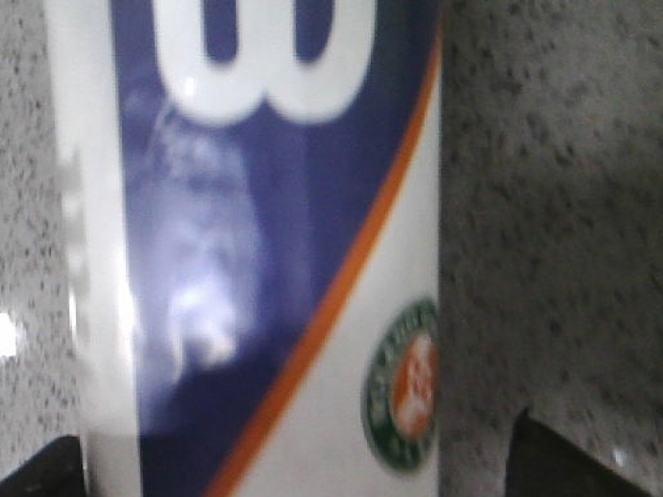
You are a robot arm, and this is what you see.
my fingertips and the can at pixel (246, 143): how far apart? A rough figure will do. 0.06 m.
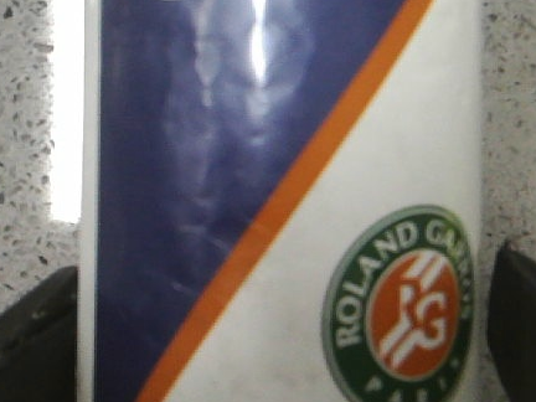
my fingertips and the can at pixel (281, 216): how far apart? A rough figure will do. 0.05 m.
